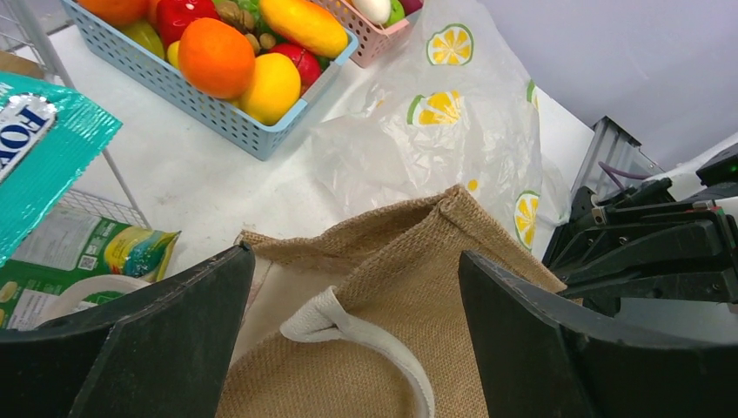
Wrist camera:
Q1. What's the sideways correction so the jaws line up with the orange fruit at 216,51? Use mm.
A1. Left: 141 millimeters.

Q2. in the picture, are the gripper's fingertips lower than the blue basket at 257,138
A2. Yes.

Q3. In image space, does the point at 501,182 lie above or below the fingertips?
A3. Above.

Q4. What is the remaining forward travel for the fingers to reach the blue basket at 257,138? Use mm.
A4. Approx. 268 millimeters.

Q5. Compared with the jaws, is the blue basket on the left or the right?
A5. Left.

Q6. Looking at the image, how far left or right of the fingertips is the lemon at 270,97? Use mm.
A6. Left: 106 millimeters.

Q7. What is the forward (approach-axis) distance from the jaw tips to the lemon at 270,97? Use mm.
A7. Approx. 282 millimeters.

